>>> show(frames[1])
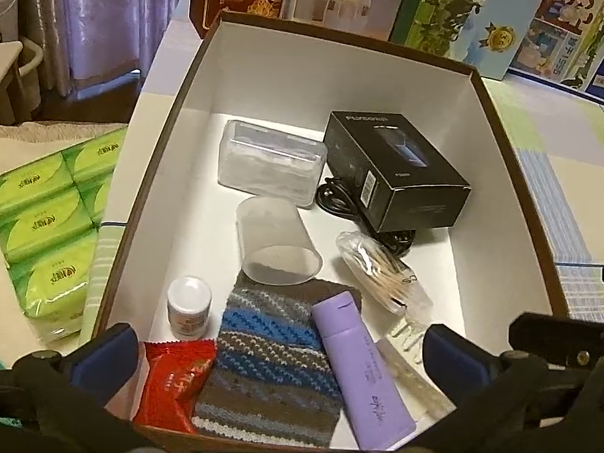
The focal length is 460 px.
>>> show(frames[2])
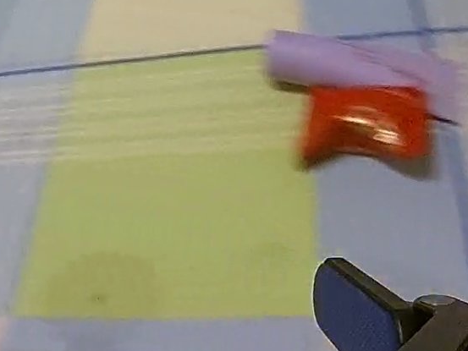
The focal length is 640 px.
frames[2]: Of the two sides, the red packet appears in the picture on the right.
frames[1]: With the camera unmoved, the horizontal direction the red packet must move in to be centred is right.
